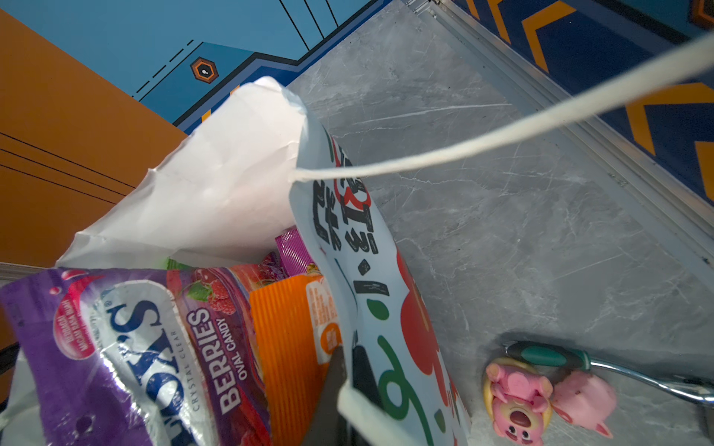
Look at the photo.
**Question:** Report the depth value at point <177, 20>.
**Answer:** 416 mm

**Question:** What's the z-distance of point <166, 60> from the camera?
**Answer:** 451 mm

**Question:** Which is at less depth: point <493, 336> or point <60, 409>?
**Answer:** Point <60, 409>

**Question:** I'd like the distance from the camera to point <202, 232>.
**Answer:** 183 mm

